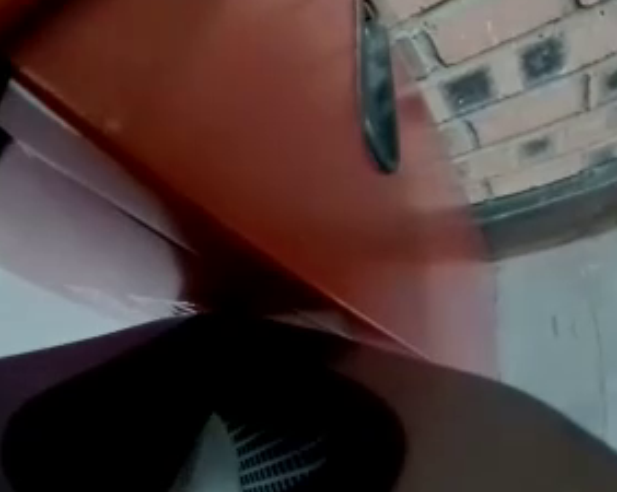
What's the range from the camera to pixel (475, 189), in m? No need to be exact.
About 0.41 meters
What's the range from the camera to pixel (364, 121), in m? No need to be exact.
About 0.10 meters
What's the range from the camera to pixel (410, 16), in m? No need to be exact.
About 0.21 meters
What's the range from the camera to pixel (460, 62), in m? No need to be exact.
About 0.25 meters
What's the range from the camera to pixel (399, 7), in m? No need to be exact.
About 0.21 meters
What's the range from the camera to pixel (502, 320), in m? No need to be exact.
About 0.49 meters
